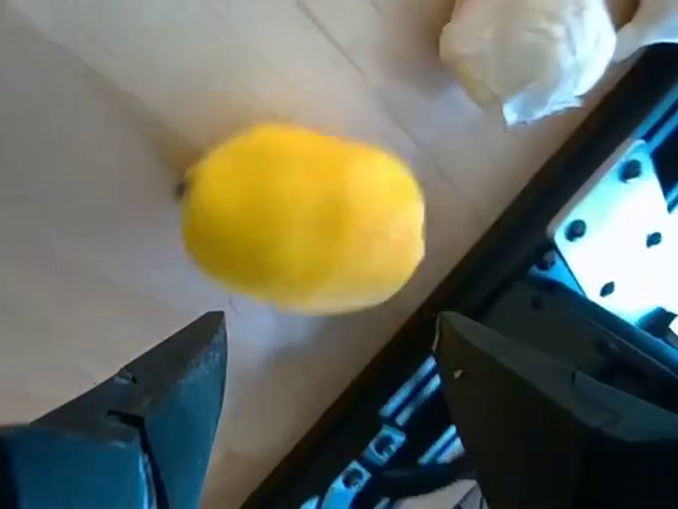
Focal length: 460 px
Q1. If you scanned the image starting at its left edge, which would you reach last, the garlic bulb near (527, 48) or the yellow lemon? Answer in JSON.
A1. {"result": "the garlic bulb"}

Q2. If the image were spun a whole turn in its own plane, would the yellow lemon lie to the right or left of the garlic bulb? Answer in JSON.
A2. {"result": "left"}

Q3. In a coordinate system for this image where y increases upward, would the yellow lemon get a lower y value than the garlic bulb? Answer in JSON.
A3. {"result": "yes"}

